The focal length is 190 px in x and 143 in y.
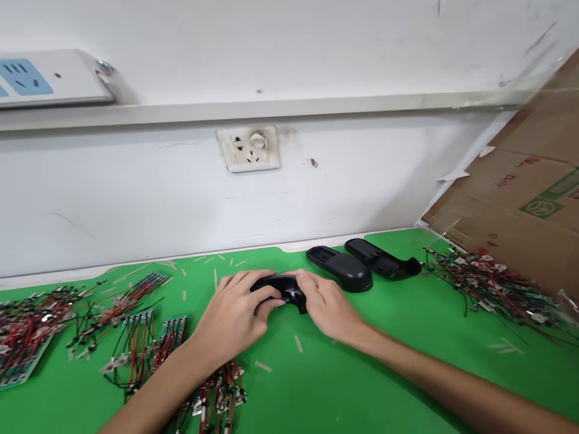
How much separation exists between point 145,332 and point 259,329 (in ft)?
0.570

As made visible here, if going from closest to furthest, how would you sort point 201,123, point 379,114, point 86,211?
1. point 201,123
2. point 379,114
3. point 86,211

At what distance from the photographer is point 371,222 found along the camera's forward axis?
0.480 metres

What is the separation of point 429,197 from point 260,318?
47.8 cm

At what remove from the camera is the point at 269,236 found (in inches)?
17.73

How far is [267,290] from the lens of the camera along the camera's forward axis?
10.23 inches

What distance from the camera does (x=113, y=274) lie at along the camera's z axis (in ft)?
1.196

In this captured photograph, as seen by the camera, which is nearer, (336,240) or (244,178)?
(244,178)

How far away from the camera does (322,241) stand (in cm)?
44.5

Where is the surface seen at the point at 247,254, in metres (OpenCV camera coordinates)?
(-0.090, 0.106, 0.411)

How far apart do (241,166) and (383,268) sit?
13.64 inches

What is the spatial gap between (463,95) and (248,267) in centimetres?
50.3

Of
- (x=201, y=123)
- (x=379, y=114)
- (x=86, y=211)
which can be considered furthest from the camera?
(x=86, y=211)

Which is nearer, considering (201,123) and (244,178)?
(201,123)

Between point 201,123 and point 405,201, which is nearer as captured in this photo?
point 201,123

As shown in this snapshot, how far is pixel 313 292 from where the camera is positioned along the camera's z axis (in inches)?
9.86

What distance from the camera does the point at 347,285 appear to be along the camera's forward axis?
0.327 meters

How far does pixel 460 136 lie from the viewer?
1.141 ft

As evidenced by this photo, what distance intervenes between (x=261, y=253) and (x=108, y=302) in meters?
0.277

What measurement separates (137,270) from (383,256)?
490 millimetres

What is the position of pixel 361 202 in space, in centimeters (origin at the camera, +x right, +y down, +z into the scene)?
(15.9, -4.3, 42.7)

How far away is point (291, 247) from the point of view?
429 millimetres

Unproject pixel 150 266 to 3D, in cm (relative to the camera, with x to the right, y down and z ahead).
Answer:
(-28.8, 13.4, 38.7)
